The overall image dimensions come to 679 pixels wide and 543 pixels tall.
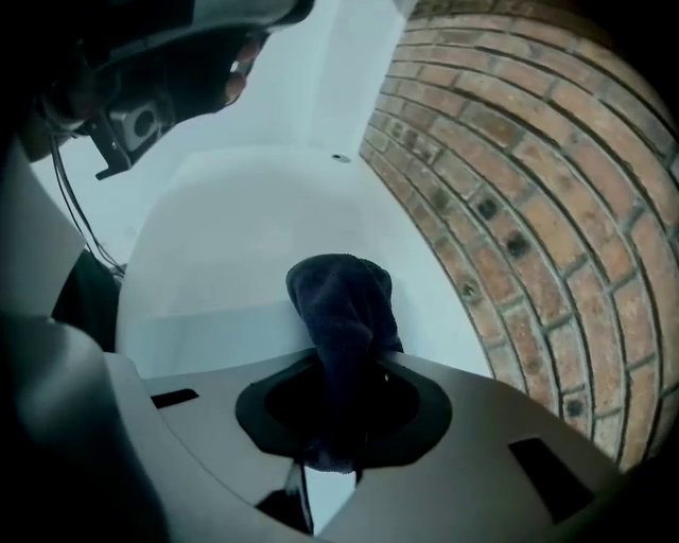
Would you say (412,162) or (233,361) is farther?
(412,162)

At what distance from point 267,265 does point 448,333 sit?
0.31 meters

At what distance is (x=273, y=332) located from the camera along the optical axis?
0.18 metres

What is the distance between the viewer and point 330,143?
503 mm

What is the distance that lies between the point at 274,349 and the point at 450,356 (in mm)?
263

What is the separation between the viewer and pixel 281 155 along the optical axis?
16.22 inches

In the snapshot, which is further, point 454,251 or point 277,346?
point 454,251

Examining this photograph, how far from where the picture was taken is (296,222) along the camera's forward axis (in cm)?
28.0

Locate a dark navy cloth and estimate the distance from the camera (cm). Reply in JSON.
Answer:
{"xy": [343, 309], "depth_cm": 9.8}

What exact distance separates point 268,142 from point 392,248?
0.56 meters

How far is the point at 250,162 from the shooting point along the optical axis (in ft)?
1.18

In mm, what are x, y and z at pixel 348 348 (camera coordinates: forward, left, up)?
(87, -2, -44)

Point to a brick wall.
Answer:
(530, 211)

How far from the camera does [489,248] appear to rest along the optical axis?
0.22m

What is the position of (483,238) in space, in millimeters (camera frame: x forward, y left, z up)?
(230, -243, 60)

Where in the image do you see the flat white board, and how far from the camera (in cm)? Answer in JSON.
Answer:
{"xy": [233, 245], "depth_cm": 22.4}

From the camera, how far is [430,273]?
0.30 meters

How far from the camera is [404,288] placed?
26.5cm

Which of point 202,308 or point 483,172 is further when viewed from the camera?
point 483,172

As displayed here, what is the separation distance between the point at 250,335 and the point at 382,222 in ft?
1.05
